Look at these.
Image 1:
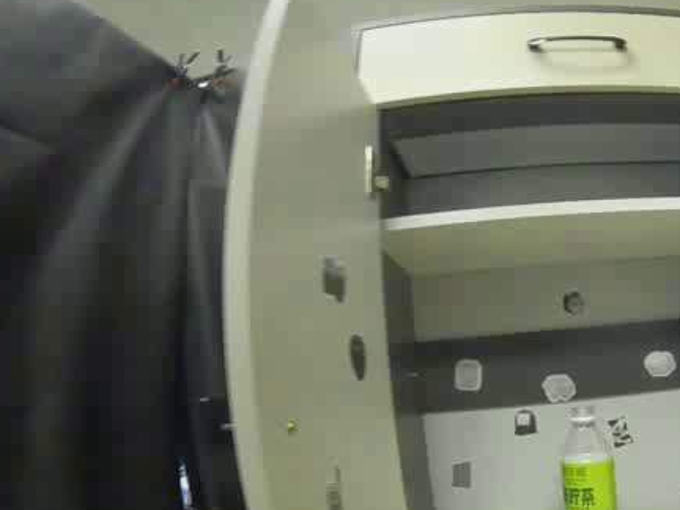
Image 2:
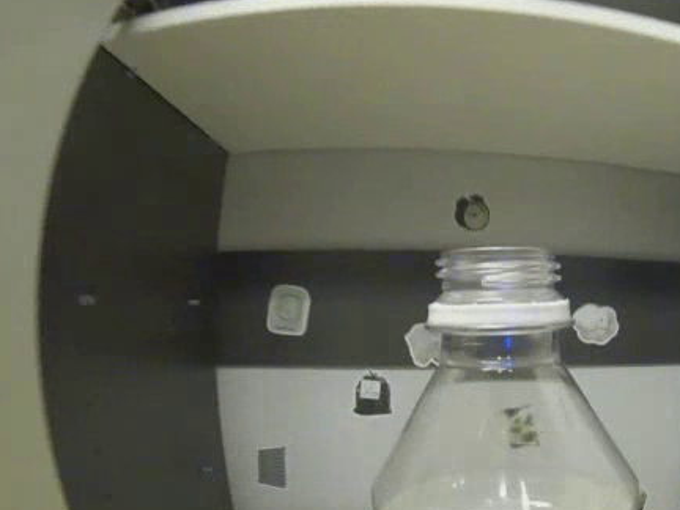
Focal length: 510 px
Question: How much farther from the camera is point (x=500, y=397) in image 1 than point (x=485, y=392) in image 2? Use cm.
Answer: 58.6 centimetres.

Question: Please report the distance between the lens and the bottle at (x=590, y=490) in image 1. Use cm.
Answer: 42.4 centimetres.

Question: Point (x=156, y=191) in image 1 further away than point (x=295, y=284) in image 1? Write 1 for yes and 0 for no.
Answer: 1

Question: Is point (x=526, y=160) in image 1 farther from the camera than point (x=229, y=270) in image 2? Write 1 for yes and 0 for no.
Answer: 1

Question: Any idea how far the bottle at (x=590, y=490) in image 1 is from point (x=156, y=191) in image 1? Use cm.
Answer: 89.2 centimetres.

